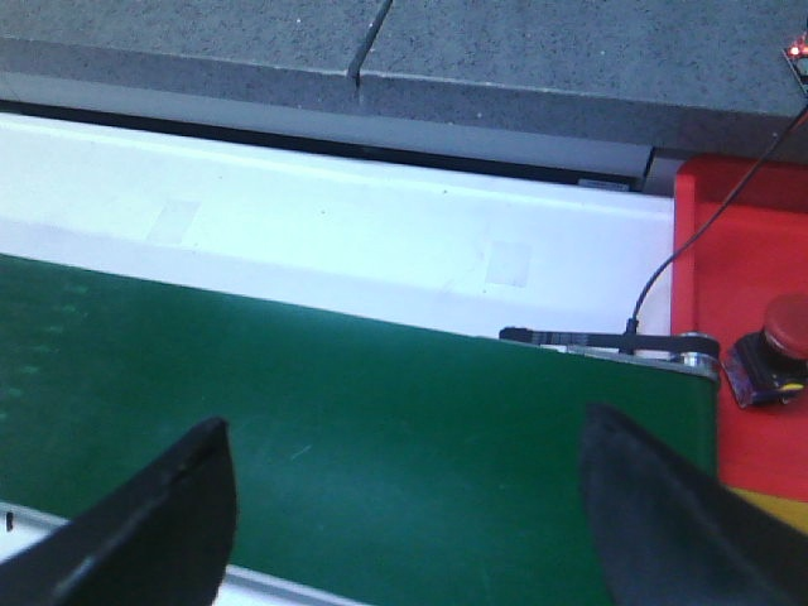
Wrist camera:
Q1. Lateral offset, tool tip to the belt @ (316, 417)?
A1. Left: 4.9 centimeters.

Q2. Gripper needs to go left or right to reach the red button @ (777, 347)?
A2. Right.

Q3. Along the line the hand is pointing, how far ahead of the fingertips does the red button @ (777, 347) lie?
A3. About 20.9 centimeters.

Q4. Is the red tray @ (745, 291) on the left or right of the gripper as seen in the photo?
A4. Right.

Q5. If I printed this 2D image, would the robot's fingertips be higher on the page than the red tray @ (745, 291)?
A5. No.

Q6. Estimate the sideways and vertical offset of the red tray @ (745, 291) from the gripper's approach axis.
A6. Right: 23.2 centimeters, down: 8.2 centimeters.

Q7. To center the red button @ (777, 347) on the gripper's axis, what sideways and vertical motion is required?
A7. Right: 19.9 centimeters, down: 7.8 centimeters.

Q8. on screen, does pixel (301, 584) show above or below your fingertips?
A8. Below.

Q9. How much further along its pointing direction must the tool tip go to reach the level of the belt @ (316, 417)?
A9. About 18.6 centimeters.

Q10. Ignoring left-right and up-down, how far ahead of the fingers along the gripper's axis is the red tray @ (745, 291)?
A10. About 30.8 centimeters.

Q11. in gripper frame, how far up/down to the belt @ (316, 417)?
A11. Down: 10.8 centimeters.

